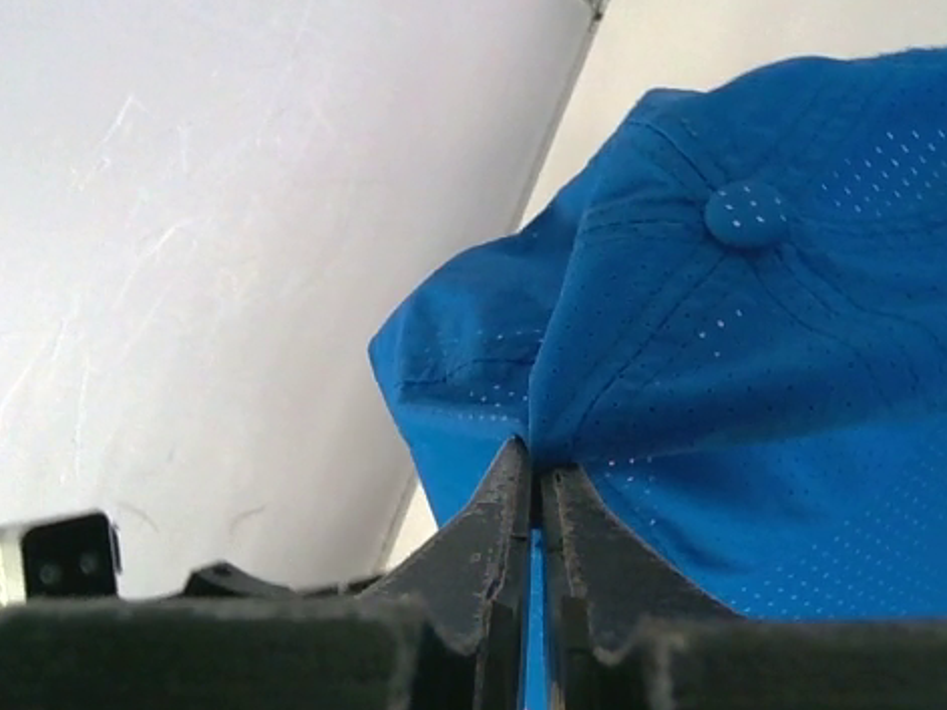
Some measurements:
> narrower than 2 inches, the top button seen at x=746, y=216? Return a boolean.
true
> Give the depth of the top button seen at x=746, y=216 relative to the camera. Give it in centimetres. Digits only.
16.7
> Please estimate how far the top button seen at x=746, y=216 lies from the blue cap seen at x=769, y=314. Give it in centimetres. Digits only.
2.2
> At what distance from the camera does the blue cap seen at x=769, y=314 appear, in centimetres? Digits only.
16.3
